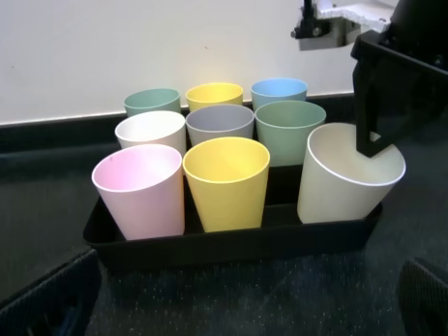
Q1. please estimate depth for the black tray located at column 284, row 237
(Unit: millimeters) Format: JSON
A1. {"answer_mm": 286}

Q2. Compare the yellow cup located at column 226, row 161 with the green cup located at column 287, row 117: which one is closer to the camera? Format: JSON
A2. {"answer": "yellow cup"}

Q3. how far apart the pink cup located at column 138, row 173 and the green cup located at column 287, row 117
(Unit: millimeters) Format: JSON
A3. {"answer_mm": 209}

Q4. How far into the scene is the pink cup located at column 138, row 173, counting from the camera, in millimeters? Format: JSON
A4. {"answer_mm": 320}

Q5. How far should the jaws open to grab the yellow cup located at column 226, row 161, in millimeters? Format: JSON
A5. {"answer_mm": 67}

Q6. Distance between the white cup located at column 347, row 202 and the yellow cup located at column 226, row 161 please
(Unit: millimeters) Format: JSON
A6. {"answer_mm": 127}

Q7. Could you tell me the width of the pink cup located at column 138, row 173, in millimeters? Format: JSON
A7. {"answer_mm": 70}

